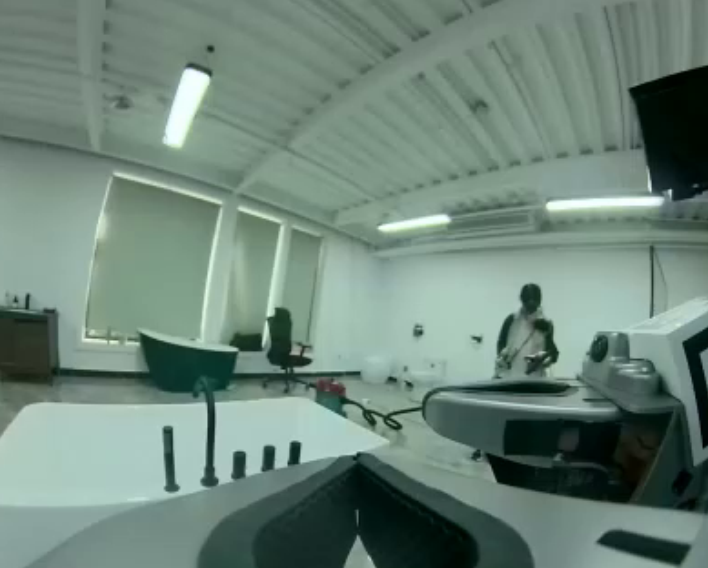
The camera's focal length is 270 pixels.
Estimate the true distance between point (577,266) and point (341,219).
3.62m

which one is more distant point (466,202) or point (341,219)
point (341,219)

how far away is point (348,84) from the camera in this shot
1.97m

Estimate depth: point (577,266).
3.21m

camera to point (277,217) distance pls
4.40m

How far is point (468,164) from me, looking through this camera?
2.78m

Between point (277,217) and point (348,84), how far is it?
2.76m

